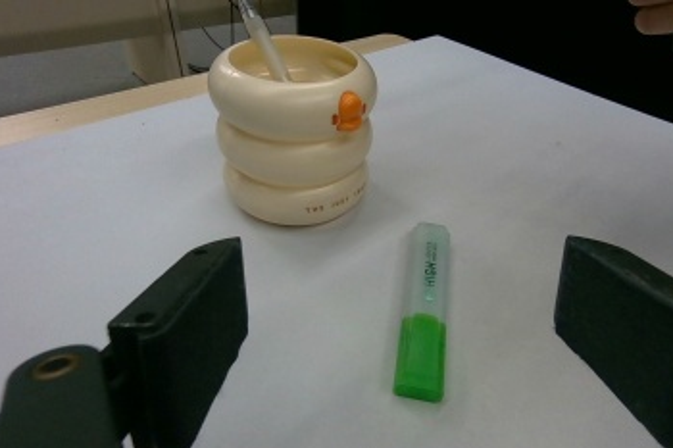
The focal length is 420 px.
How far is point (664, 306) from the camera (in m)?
0.07
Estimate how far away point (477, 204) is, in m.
0.33
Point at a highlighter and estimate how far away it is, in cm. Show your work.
Position in the image: (423, 312)
Edges: (405, 310), (447, 314)
Size in pixels = √((447 - 405)² + (314 - 310)²) = 42 px
Real size ≈ 2.3 cm
Distance from the camera = focal length · real size / size in pixels = 420 · 2.3 / 42 = 23.0 cm
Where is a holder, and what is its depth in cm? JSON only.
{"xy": [293, 124], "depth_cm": 23.0}
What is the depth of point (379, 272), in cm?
26.5
